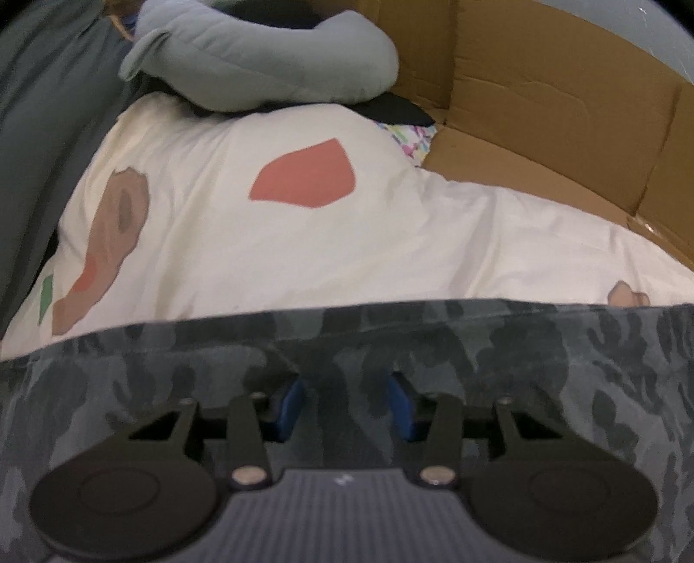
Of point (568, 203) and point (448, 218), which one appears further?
point (568, 203)

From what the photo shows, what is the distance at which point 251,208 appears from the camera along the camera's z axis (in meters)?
0.195

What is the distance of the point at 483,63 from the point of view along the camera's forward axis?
0.283m

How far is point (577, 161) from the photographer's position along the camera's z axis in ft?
0.969

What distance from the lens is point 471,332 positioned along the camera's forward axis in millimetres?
167

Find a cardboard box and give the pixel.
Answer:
(542, 108)

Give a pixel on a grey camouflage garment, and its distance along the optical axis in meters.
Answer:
[521, 347], 0.161 meters

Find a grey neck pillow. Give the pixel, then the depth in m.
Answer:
(269, 56), 0.181 m

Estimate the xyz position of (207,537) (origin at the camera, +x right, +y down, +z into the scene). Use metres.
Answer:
(-0.024, 0.040, 0.038)

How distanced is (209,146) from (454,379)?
23.1 cm

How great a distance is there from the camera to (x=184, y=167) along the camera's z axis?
0.204 metres

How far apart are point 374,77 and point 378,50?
31 millimetres

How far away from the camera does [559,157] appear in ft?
1.015

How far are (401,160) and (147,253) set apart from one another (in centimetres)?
21.1

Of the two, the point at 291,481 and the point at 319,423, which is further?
the point at 319,423

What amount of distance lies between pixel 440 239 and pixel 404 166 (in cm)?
7.8

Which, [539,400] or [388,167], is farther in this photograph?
[388,167]

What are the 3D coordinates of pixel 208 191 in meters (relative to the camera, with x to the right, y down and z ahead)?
(-0.096, -0.072, 0.196)

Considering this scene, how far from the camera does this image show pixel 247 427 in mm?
77

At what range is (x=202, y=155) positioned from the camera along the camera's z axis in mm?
206

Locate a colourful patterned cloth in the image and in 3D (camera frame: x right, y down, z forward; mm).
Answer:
(410, 137), at (63, -164, 296)
